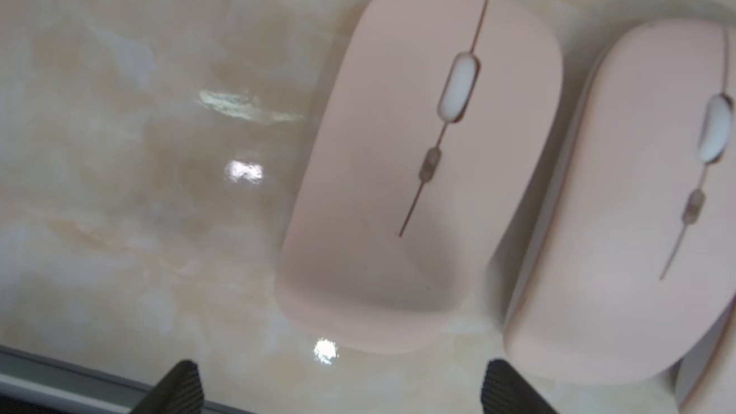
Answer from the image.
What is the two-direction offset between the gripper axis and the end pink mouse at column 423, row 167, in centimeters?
It's 1.9 cm right and 4.6 cm up.

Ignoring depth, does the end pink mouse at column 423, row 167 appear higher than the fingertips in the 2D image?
Yes.

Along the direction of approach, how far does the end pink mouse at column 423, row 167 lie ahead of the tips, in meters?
Approximately 0.022 m.

